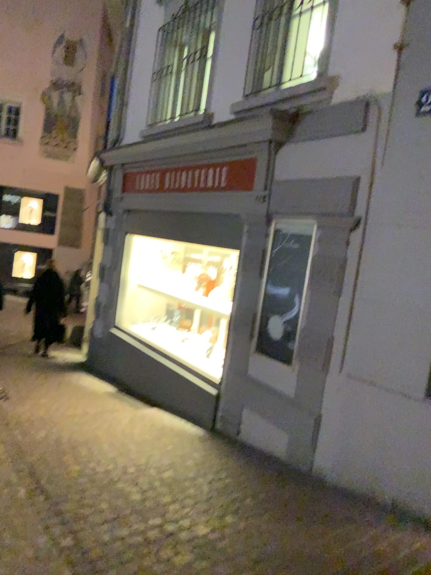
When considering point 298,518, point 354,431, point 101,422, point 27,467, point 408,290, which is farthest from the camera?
point 101,422

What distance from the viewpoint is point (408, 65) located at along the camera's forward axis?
116 inches

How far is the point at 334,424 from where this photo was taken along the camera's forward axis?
3148 millimetres

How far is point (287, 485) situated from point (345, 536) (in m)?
0.65

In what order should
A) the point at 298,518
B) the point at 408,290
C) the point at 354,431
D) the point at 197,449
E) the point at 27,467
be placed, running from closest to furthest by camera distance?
the point at 298,518 → the point at 408,290 → the point at 354,431 → the point at 27,467 → the point at 197,449

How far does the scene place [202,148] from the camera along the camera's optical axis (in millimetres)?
4641

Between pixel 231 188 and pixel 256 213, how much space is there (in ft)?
1.37

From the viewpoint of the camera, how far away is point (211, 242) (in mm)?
4668

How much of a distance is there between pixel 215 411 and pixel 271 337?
0.93 meters

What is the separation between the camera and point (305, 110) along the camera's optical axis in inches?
142

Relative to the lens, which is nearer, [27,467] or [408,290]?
[408,290]

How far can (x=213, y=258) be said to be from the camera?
4562 millimetres

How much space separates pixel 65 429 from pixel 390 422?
2.68m

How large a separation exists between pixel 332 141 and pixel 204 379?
264 centimetres

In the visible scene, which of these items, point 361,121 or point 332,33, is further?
point 332,33

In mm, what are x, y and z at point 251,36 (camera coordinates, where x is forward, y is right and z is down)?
(4293, 331, -2208)

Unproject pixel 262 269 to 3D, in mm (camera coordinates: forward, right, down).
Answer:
(3906, 393, -96)

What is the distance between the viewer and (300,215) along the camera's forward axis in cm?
358

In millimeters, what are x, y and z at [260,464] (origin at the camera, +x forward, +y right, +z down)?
(3432, 329, 1323)

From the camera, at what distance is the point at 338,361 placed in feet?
10.5

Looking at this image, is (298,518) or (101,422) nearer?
(298,518)

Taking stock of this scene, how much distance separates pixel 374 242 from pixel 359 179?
0.45 metres

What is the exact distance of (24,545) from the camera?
2385mm
